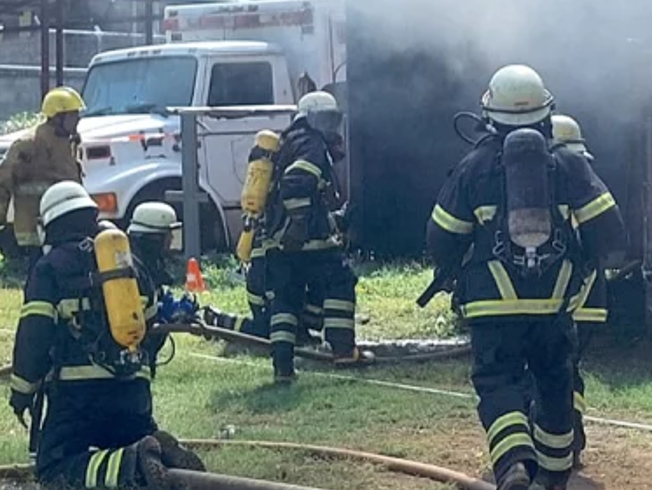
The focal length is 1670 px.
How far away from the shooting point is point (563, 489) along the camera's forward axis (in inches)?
242

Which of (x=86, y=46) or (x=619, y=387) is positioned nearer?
(x=619, y=387)

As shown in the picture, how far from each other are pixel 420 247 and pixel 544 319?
328 inches

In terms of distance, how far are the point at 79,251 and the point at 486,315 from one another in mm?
1659

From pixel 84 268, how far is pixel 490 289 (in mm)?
1633

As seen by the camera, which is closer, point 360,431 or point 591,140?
point 360,431

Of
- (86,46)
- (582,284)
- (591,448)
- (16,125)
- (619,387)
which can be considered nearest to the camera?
(582,284)

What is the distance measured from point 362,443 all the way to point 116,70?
943 cm

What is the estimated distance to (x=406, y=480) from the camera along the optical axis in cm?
672

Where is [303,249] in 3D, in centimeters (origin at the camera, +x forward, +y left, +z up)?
(930, 12, -2)

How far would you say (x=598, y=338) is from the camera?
10.7 m

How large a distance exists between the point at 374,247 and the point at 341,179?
75 centimetres

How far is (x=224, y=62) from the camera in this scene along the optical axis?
15537mm

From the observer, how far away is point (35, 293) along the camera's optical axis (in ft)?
21.5

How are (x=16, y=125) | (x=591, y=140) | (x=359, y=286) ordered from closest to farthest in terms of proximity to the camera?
(x=591, y=140) → (x=359, y=286) → (x=16, y=125)

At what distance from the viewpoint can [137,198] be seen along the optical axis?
14.9 m

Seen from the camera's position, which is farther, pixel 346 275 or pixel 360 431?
pixel 346 275

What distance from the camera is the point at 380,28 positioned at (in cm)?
1287

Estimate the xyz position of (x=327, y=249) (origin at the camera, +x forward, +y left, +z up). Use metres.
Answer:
(9.35, -0.01, -0.02)

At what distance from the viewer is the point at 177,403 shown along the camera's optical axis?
872 centimetres

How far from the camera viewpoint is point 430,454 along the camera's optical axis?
729 cm

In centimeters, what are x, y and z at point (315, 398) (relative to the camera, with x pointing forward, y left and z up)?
(873, 5, -80)

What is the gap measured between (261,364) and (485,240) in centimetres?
421
